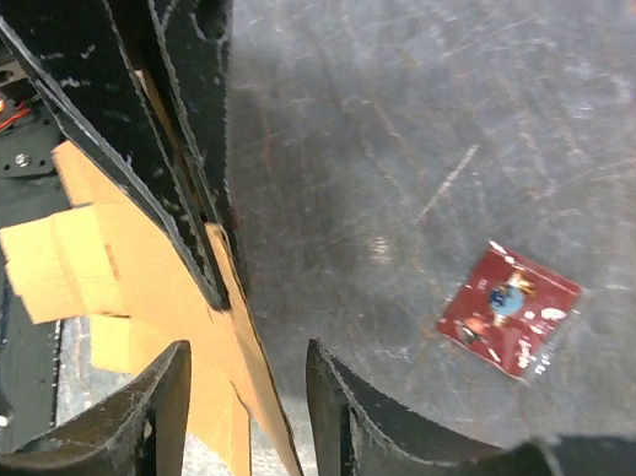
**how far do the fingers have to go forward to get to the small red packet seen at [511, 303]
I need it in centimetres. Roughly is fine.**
around 11 centimetres

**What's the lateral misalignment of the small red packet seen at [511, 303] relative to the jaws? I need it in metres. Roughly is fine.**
0.17 metres right

